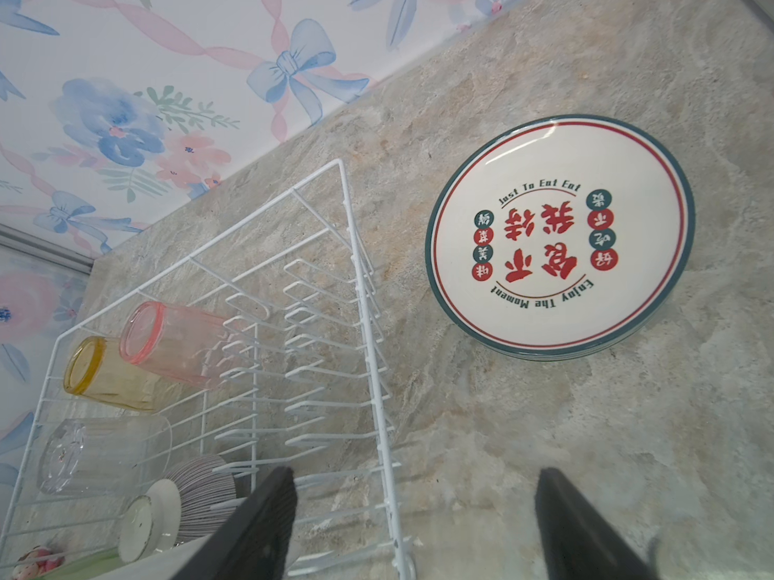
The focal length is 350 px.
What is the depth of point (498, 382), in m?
0.298
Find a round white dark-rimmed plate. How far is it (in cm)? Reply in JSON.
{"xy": [558, 247], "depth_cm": 29.2}
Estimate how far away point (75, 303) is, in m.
0.781
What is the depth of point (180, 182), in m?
0.658
